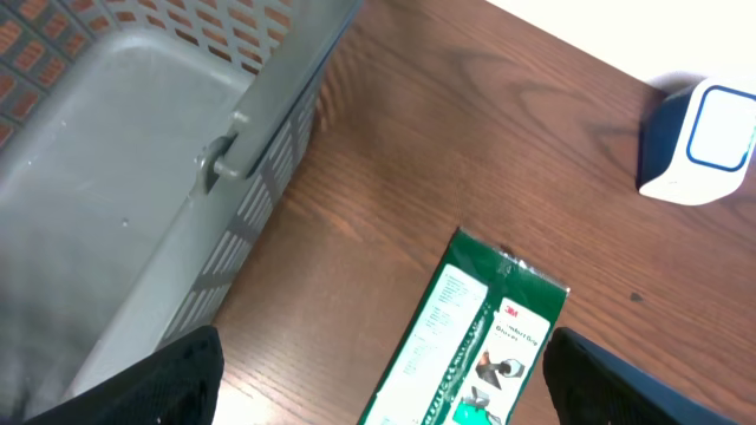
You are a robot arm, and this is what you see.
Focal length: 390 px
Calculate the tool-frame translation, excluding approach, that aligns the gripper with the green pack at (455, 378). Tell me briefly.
Go 3.0 in to the right and 9.6 in down.
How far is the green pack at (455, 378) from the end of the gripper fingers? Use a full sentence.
The green pack at (455, 378) is located 12.8 in from the end effector's fingertips.
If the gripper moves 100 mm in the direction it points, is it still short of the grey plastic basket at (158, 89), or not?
yes
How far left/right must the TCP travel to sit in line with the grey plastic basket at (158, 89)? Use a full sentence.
Compared with the fingertips, the grey plastic basket at (158, 89) sits off to the side by 8.8 in to the left.
